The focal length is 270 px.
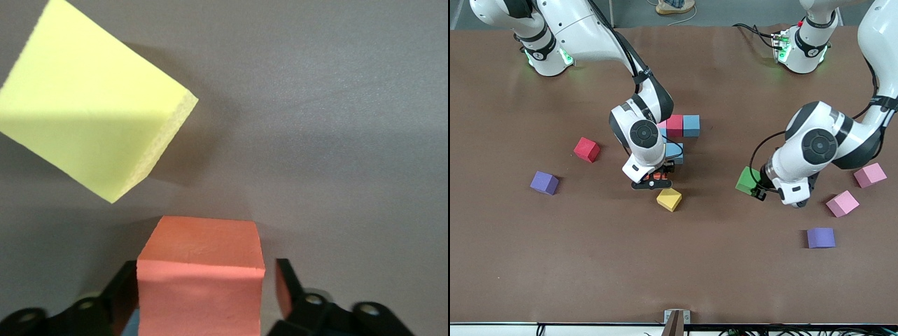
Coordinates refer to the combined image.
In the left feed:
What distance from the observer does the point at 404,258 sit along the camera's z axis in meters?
0.19

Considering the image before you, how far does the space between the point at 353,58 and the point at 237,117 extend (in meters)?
0.08

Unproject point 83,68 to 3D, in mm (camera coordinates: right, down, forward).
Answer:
(-56, -40, 106)

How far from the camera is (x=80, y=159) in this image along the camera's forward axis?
0.11 m

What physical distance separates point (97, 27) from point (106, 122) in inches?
1.45

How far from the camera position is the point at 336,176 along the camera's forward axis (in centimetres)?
17.8

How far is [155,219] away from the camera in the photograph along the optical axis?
0.18m

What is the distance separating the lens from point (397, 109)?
0.559ft

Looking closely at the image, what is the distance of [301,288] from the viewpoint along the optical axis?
11.8 cm

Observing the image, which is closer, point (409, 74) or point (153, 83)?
point (153, 83)

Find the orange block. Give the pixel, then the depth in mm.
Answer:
(198, 279), 122 mm

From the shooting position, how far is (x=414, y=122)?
0.17 metres

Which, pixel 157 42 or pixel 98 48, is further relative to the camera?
pixel 157 42

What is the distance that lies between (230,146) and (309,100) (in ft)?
0.19

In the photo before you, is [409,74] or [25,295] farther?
[25,295]

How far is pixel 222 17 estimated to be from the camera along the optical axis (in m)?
0.16

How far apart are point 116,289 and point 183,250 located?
0.03 metres

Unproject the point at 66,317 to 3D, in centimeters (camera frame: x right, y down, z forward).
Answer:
(-6.2, 5.8, 10.4)
